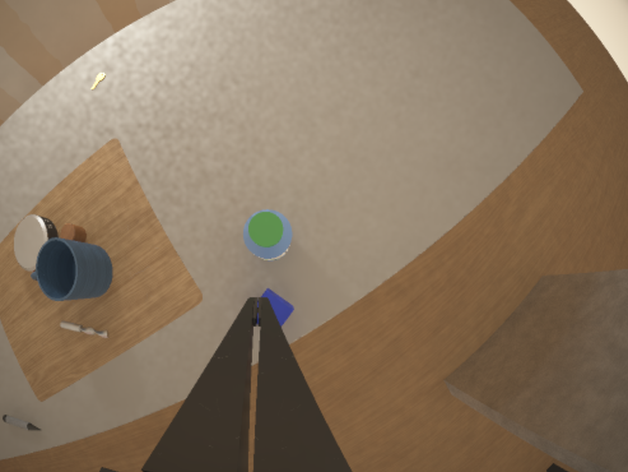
Say the depth of the can seen at column 32, row 239. Answer in centimetres. Roughly is fine. Just the number.
28
Is the cylinder seen at column 73, row 232 more than 60 centimeters from where the picture was taken?
no
whats closer to the camera the bottle seen at column 268, row 235 or the mug seen at column 61, row 269
bottle
Say how far the bottle seen at column 268, row 235 is from the cylinder seen at column 73, row 232. Answer in centimetres. Roughly is fine. Just the number.
28
how far away is pixel column 363, row 314 from the camera in this shot
Answer in centimetres. Roughly is fine. Just the number.
106
